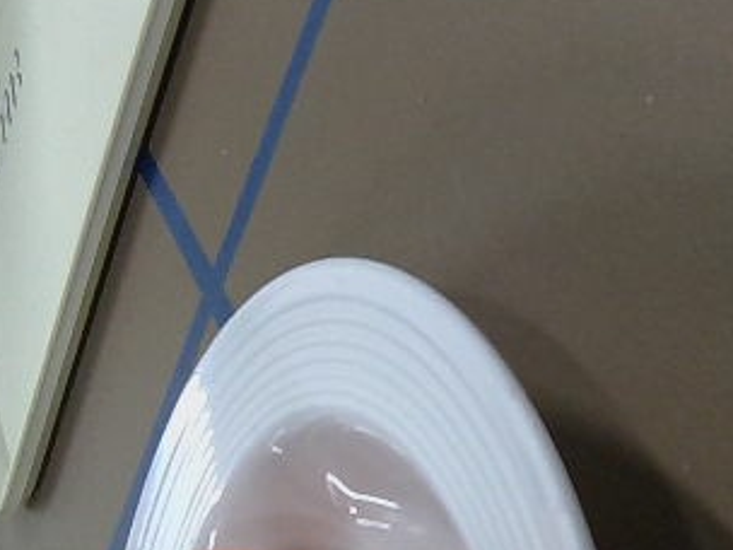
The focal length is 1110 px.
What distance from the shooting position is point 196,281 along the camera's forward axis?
361mm

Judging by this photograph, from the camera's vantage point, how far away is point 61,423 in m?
0.460

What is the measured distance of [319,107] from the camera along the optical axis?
0.302 m

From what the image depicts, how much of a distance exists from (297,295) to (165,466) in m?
0.079

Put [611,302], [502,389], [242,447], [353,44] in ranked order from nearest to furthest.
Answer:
[502,389] → [611,302] → [242,447] → [353,44]

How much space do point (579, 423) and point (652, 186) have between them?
45mm

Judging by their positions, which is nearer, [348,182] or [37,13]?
[348,182]

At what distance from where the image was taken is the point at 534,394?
0.699ft

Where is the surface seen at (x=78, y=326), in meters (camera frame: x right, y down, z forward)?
(-0.109, 0.020, 0.436)

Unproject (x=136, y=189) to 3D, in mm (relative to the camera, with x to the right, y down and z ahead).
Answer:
(-83, -31, 418)

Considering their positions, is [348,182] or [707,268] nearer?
[707,268]

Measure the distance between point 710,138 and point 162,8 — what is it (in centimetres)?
25.1

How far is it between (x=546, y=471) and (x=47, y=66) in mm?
433

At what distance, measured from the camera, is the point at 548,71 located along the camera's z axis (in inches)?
8.70

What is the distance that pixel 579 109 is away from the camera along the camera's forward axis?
211 mm

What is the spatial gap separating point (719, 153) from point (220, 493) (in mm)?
136

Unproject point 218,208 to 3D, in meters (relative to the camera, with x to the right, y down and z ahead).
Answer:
(-0.045, -0.021, 0.352)

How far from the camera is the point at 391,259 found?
26.3cm

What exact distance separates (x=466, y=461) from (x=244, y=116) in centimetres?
19.6

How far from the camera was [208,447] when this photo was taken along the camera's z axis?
259 millimetres

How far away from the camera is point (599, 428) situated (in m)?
0.196

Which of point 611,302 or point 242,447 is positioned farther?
point 242,447

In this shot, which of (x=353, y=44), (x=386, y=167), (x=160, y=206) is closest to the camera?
(x=386, y=167)
